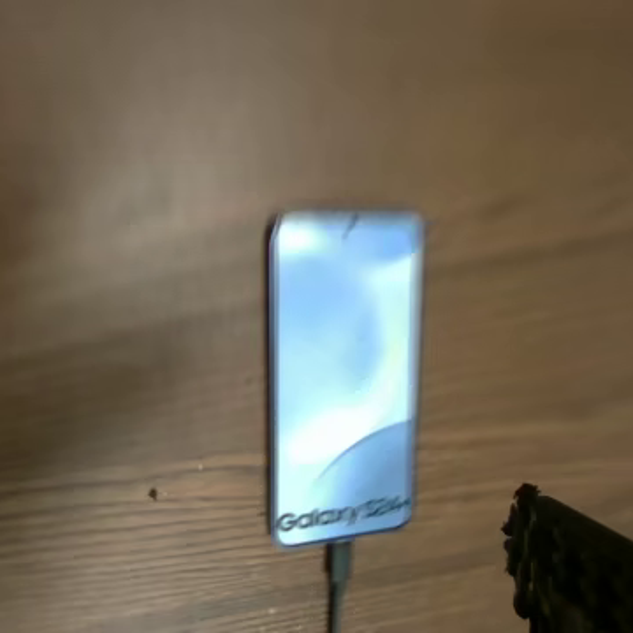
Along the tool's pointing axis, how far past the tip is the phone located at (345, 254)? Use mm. Estimated 179 millimeters.
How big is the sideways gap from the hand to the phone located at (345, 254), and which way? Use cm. 4.7 centimeters to the right, roughly.
